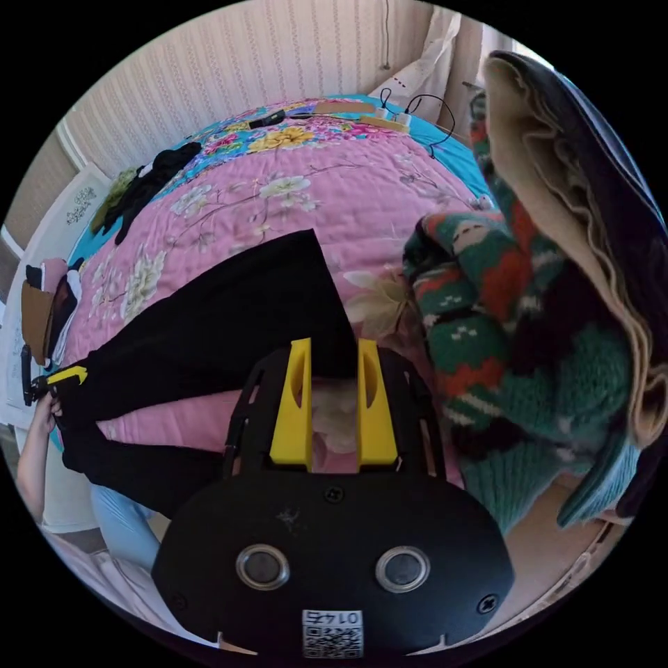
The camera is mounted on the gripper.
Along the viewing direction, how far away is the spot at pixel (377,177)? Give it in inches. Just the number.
12
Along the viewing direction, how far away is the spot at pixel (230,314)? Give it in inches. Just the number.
9
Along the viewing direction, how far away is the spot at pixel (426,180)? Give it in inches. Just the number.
12
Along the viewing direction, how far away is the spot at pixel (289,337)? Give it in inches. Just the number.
9
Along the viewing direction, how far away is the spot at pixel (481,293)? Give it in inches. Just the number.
4
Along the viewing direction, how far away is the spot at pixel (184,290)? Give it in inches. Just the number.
10
